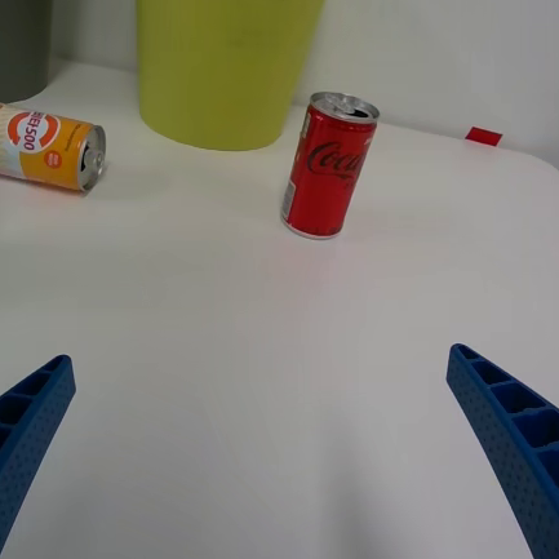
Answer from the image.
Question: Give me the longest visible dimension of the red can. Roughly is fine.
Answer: around 11 cm

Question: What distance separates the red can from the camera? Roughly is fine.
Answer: around 36 cm

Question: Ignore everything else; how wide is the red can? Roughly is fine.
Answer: around 5 cm

